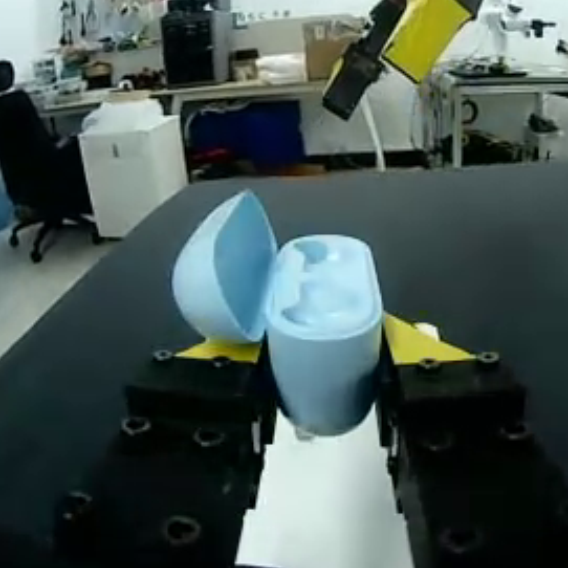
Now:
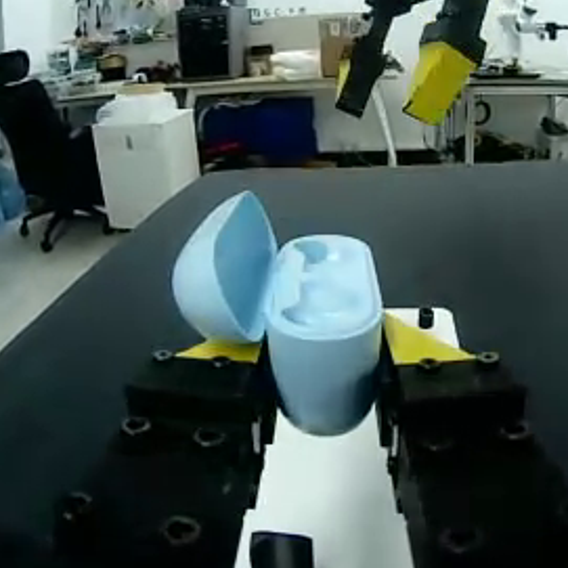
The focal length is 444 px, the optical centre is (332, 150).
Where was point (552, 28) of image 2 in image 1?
[538, 25]
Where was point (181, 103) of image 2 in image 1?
[167, 110]
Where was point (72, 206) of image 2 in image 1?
[61, 215]
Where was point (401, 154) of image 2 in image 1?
[389, 155]
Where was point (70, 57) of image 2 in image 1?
[55, 66]
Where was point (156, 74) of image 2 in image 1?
[141, 81]
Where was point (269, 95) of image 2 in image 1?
[255, 99]
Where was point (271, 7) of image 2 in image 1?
[255, 11]
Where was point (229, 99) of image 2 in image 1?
[215, 105]
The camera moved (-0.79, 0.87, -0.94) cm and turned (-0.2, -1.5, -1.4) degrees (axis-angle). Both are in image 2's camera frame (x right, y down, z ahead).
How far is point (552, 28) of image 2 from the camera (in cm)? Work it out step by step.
In image 1: (538, 25)
Lens distortion: too large to triangulate
Depth by eye: about 237.9 cm
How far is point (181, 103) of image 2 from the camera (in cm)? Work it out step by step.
In image 1: (167, 110)
Lens distortion: too large to triangulate
Depth by eye: about 269.1 cm
